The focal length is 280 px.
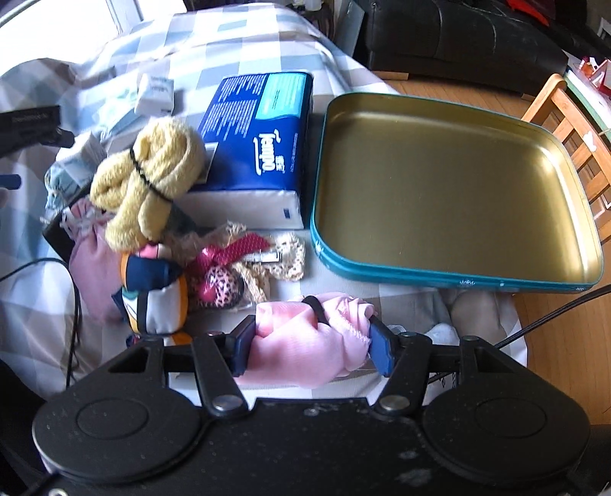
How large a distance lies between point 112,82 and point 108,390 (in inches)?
21.47

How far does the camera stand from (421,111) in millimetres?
271

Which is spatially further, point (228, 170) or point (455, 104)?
point (455, 104)

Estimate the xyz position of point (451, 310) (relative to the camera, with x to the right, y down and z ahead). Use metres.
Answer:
(0.137, 0.058, 0.254)

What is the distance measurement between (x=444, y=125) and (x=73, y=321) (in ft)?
1.456

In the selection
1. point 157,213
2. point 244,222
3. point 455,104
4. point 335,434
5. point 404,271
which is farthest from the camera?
point 455,104

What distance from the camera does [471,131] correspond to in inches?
10.70

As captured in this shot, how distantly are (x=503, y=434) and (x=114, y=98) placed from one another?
18.87 inches

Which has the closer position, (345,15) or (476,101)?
(345,15)

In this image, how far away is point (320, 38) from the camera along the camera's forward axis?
1.363ft

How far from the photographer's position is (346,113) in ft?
0.915

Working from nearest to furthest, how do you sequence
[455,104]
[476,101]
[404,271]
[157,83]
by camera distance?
[404,271]
[455,104]
[157,83]
[476,101]

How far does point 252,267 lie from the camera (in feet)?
0.665

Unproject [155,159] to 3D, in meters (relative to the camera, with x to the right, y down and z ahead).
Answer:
(-0.093, -0.054, 0.144)

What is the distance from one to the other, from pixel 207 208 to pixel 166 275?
0.063m

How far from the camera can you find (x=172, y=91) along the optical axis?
30.4 centimetres

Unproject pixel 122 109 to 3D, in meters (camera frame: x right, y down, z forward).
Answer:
(-0.257, -0.192, 0.285)

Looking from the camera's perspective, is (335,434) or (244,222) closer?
(335,434)

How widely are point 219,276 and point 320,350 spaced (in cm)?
10.3

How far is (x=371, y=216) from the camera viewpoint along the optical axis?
232 mm

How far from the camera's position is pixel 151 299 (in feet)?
0.509

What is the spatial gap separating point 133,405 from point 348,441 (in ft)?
0.152

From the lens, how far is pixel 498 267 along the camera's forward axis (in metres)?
0.208
